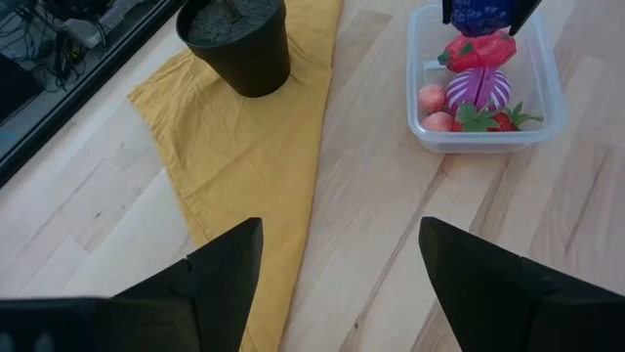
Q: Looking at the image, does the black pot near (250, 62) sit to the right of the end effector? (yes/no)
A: no
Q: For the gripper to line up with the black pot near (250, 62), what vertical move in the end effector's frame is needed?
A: 2.3 inches up
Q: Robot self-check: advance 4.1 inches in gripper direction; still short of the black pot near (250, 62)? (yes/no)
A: yes
